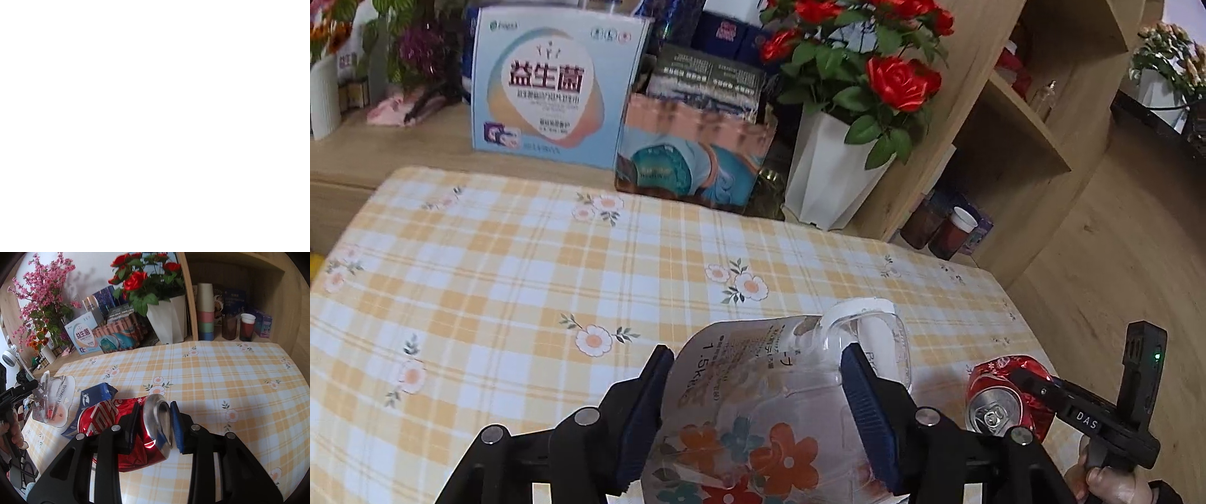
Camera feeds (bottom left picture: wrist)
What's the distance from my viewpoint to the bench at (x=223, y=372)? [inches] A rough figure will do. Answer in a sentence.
The bench at (x=223, y=372) sits about 11 in away.
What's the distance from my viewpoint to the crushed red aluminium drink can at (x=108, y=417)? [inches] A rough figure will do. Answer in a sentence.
The crushed red aluminium drink can at (x=108, y=417) sits about 4 in away.
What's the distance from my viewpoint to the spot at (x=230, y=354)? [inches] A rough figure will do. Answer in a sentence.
The spot at (x=230, y=354) sits about 12 in away.
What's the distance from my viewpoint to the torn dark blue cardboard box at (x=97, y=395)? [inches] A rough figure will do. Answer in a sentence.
The torn dark blue cardboard box at (x=97, y=395) sits about 10 in away.
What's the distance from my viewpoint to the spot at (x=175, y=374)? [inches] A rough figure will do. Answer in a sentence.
The spot at (x=175, y=374) sits about 12 in away.
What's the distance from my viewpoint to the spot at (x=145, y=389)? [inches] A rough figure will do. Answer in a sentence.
The spot at (x=145, y=389) sits about 12 in away.
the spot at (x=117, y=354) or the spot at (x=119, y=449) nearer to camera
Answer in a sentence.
I'd say the spot at (x=119, y=449).
